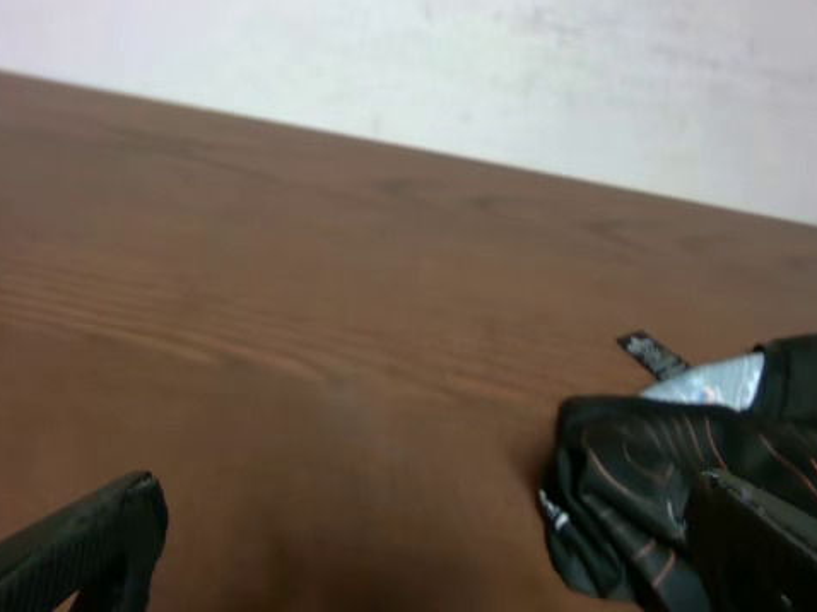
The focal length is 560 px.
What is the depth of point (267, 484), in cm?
25.6
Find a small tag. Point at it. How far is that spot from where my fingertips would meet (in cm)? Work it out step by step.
Where the fingertips would meet: at (424, 501), depth ≈ 9.5 cm
Small tag: at (658, 361), depth ≈ 37.5 cm
Forward = object depth - fingertip depth = 37.5 - 9.5 = 28.0 cm
Right of the fingertips ≈ 15.6 cm
Down from the fingertips ≈ 0.4 cm
Total distance = √(forward² + right² + down²) = √(28.0² + 15.6² + 0.4²) = 32.1 cm
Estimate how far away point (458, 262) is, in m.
0.432
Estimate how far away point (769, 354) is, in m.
0.374
